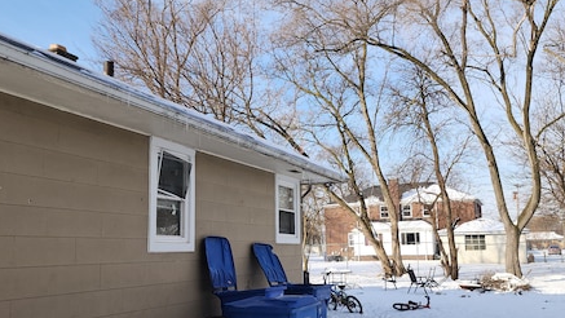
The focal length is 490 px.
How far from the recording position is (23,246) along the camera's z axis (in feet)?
13.0

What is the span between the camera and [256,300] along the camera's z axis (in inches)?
185

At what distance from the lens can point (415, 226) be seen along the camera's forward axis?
39.0m

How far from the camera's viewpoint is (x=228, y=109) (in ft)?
64.6

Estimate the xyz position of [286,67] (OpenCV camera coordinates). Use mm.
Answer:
(181, -3797, 20600)

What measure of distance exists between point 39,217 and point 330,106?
57.7ft

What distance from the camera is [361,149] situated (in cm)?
2041

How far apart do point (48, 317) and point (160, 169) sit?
2.05 m

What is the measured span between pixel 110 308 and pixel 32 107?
197cm

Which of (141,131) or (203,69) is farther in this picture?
(203,69)

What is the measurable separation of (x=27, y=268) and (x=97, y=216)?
2.73 ft

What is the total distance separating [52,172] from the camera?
4.30 meters

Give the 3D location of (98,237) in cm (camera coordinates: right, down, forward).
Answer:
(-173, 74, 467)

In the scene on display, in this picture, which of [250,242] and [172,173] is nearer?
[172,173]

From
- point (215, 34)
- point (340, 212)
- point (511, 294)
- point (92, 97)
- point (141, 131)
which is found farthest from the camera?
point (340, 212)

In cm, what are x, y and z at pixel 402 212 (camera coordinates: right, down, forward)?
(1114, 497, 4448)

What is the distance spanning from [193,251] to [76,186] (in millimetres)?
1850

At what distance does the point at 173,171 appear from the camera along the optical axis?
588 cm

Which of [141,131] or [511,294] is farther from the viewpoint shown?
[511,294]

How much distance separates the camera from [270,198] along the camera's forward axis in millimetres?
8045

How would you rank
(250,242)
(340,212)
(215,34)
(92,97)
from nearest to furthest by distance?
(92,97)
(250,242)
(215,34)
(340,212)

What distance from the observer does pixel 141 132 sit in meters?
5.35

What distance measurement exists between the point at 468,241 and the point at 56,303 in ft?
118
